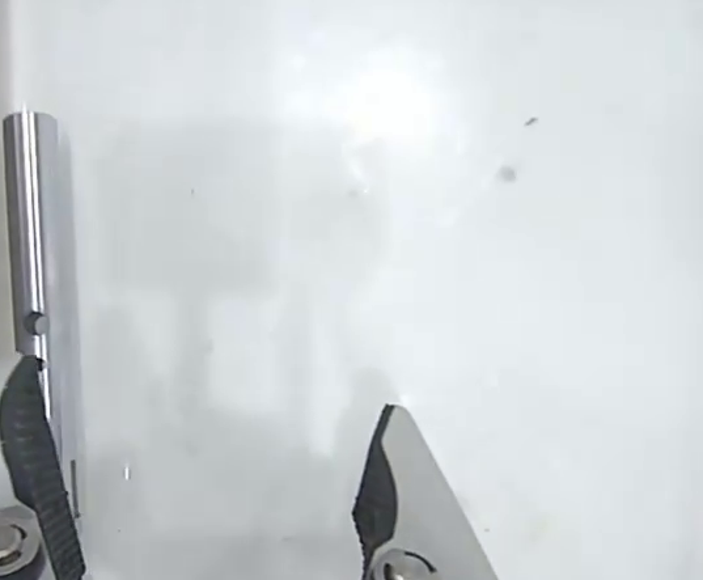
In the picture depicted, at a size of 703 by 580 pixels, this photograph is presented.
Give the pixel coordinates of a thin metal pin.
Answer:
[28, 238]

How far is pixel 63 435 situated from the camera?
0.146 meters

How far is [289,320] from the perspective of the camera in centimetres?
15.7

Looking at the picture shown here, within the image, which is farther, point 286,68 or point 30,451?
point 286,68

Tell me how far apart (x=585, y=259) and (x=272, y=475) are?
88 millimetres

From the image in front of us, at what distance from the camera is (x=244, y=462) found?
15.2 cm

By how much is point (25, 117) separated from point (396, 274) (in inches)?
3.83

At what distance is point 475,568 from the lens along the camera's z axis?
0.297ft

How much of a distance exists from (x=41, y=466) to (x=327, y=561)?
0.084m

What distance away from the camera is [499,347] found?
0.518ft

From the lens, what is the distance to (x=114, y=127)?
0.521 ft

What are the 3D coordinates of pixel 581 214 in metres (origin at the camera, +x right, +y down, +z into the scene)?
(0.051, -0.016, 0.162)

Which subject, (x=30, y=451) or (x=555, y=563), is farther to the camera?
(x=555, y=563)

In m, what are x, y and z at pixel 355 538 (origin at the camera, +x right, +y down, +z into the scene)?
(0.002, 0.061, 0.152)

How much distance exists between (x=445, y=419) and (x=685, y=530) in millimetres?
60

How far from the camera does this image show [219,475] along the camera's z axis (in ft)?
0.498

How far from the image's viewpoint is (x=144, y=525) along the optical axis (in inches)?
5.87
